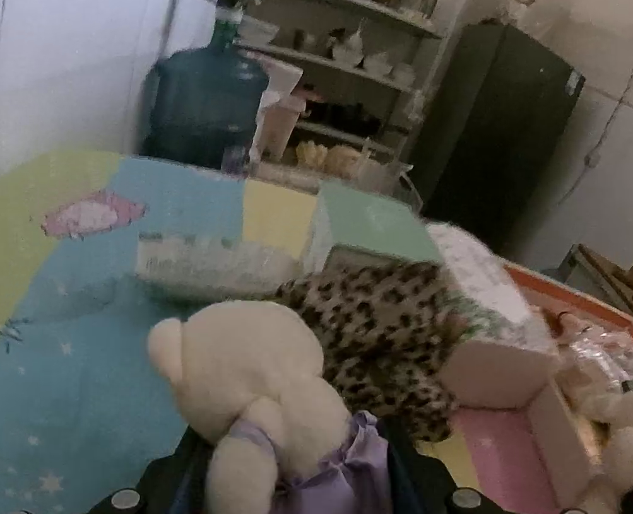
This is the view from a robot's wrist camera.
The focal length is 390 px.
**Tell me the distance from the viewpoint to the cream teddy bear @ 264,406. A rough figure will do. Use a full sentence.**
The cream teddy bear @ 264,406 has a depth from the camera of 9 cm.

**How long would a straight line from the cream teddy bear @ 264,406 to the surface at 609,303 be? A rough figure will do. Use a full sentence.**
The surface at 609,303 lies at a distance from the cream teddy bear @ 264,406 of about 128 cm.

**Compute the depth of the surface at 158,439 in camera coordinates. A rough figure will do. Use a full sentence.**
From the viewpoint of this photo, the surface at 158,439 is 14 cm away.

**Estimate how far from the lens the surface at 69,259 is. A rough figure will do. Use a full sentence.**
From the viewpoint of this photo, the surface at 69,259 is 21 cm away.

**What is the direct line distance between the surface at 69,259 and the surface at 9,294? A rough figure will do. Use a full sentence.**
The 3D distance between the surface at 69,259 and the surface at 9,294 comes to 5 cm.

